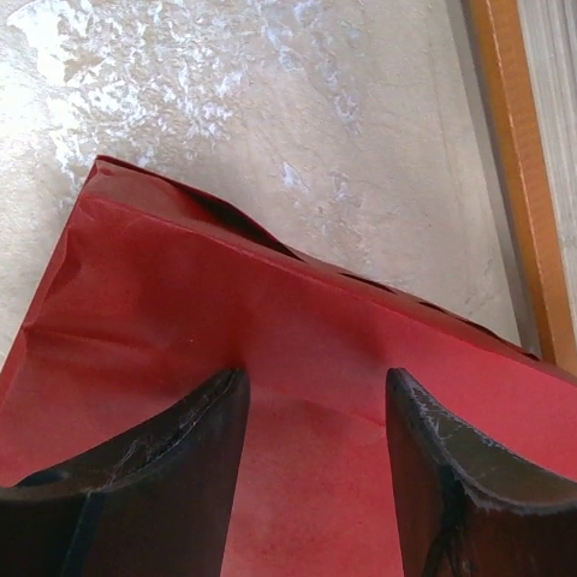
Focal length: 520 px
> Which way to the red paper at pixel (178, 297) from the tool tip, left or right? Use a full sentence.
To reach the red paper at pixel (178, 297), the hand has to go left.
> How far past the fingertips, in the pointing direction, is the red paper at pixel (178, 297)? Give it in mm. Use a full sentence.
Measured along the approach axis, the fingertips are short of the red paper at pixel (178, 297) by 12 millimetres.
